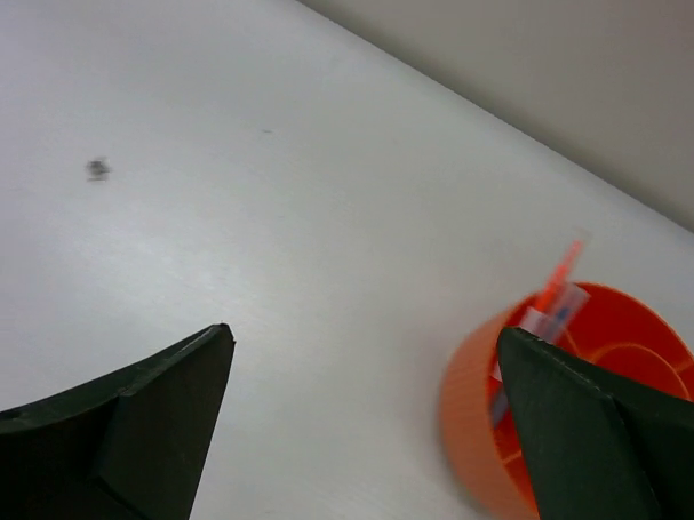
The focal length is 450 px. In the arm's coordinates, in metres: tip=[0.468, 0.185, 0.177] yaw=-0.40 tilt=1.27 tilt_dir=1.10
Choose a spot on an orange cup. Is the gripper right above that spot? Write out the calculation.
Orange cup: at (615, 332)
Going straight down, the gripper lands at: (308, 403)
Offset right in the image: about 0.189 m
Offset up in the image: about 0.040 m
Image right, in the arm's axes = (cos(yaw), sin(yaw)) = (cos(-0.40), sin(-0.40)) = (0.921, -0.389)
Image up, in the arm's axes = (-sin(yaw), cos(yaw)) = (0.389, 0.921)
Move = offset right * image right + offset up * image up = 0.189 * (0.921, -0.389) + 0.040 * (0.389, 0.921) = (0.190, -0.037) m
New position = tip + move = (0.468, 0.185) + (0.190, -0.037) = (0.658, 0.148) m
Distance to move = sqrt(0.190^2 + (-0.037)^2) = 0.194 m
Lined up (within 0.02 m)? 0.194 >= 0.02, so no
